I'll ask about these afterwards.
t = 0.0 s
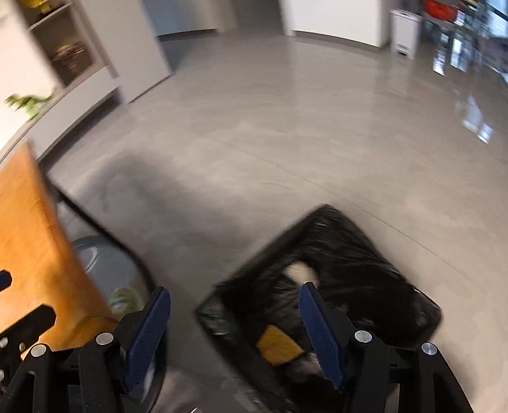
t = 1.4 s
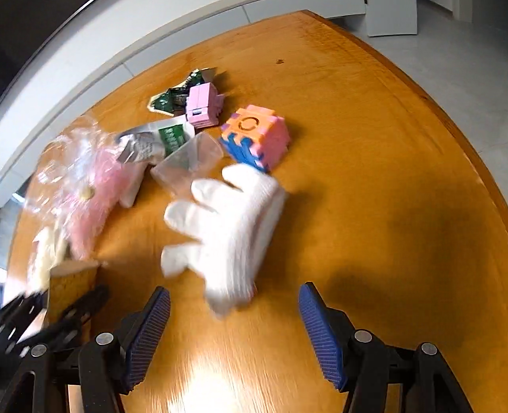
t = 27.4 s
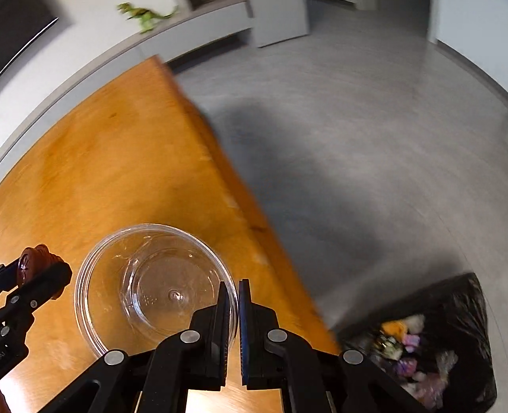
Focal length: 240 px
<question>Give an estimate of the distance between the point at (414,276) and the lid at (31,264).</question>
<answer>74.0 centimeters</answer>
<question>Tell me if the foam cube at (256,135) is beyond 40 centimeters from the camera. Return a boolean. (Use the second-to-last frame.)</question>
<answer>false</answer>
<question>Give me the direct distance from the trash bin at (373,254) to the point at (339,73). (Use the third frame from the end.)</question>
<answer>117.9 centimeters</answer>
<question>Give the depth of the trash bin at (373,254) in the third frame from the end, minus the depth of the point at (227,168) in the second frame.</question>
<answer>19.4 centimeters</answer>
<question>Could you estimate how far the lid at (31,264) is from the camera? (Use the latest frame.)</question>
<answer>11.6 centimeters</answer>
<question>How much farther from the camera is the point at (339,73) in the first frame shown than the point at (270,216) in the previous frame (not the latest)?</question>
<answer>100.1 centimeters</answer>
